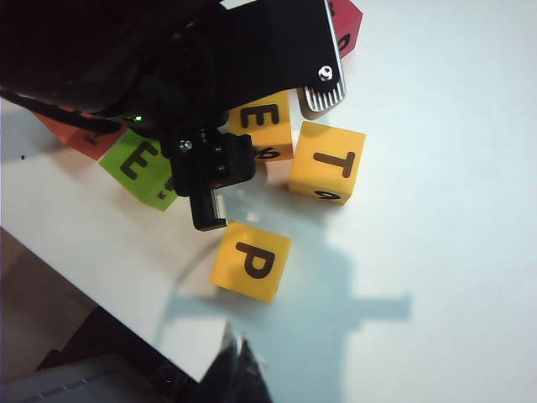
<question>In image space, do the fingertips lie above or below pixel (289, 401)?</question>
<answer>Above.</answer>
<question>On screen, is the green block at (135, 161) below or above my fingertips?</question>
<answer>Above.</answer>
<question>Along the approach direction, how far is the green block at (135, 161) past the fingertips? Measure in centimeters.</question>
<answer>Approx. 21.3cm.</answer>
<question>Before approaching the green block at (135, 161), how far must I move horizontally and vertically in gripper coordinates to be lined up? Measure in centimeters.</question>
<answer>Left: 10.6cm, then down: 5.2cm.</answer>
